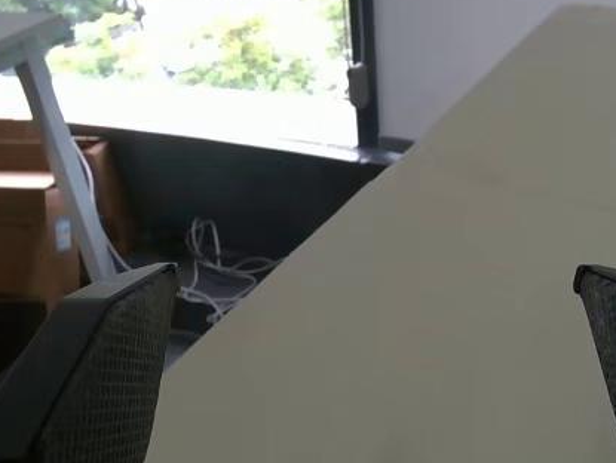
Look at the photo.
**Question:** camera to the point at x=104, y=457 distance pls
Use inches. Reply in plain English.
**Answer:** In this image, the depth of the point at x=104, y=457 is roughly 2.8 in.

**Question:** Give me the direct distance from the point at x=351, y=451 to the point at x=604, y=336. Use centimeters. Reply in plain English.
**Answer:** The point at x=351, y=451 and the point at x=604, y=336 are 12.4 cm apart.

